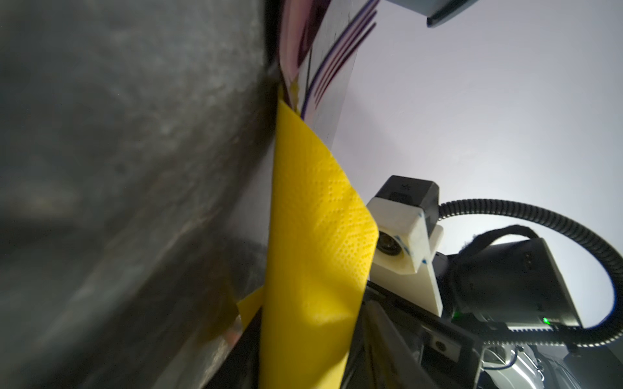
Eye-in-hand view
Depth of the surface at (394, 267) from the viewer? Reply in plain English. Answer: Relative to the camera, the surface at (394, 267) sits at a depth of 12.0 centimeters.
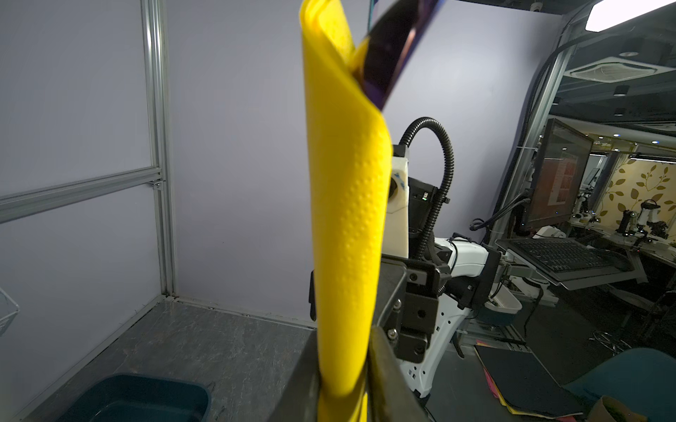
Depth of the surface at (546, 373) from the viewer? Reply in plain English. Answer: Relative to the camera, the surface at (546, 373) sits at a depth of 75.2 centimeters.
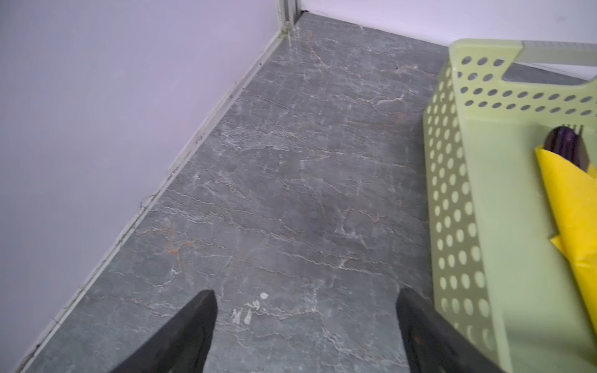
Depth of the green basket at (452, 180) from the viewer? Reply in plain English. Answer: Relative to the camera, the green basket at (452, 180) sits at a depth of 17.4 centimeters.
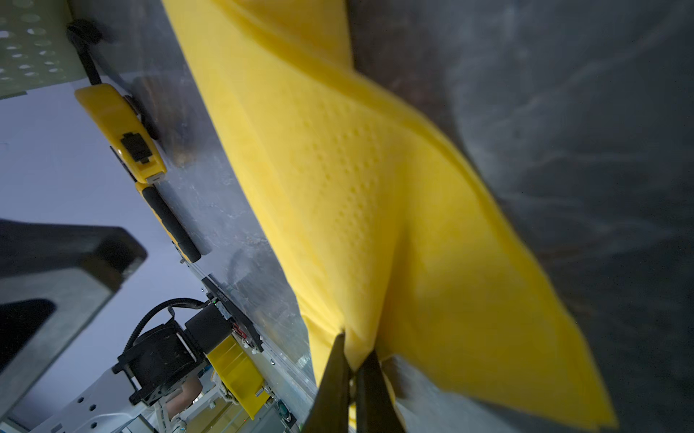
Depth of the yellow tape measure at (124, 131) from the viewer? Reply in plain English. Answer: Relative to the camera, the yellow tape measure at (124, 131) sits at a depth of 16.1 centimeters.
